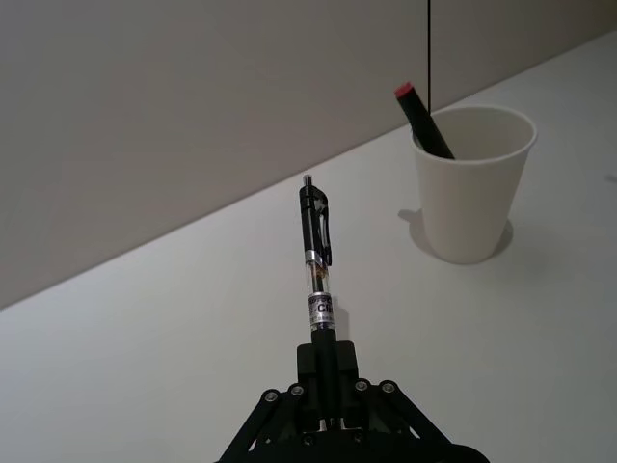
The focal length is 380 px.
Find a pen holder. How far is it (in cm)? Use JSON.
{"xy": [469, 183], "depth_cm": 27.1}
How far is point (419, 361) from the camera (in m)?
0.255
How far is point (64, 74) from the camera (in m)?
0.325
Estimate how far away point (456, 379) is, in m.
0.245
